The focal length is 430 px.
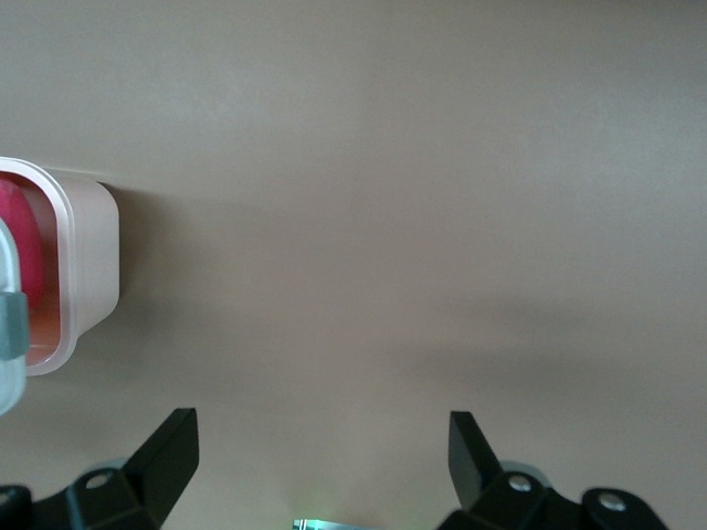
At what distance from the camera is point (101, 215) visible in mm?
510

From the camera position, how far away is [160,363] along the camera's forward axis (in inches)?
24.33

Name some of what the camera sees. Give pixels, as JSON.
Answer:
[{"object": "toy", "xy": [21, 248]}]

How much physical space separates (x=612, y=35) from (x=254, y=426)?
70.3 centimetres

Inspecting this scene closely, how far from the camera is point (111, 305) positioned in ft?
1.844

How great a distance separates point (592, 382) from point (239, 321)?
508 mm

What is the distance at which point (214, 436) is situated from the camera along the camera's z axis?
0.640 meters

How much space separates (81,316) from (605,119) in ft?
2.198

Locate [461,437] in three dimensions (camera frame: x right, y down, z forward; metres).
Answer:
(0.032, 0.052, 0.130)

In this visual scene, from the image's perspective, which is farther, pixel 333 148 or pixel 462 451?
pixel 333 148

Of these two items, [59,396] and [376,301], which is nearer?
[376,301]

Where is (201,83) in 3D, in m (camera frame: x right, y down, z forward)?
(-0.195, -0.232, 0.536)

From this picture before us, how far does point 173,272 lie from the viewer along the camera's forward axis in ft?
1.931

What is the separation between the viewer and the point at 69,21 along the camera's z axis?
526 millimetres

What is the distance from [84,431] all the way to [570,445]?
0.729 metres

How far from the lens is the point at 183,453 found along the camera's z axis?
13.8 centimetres

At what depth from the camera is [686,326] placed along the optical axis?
58.1 centimetres

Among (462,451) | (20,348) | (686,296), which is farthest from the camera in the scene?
(686,296)
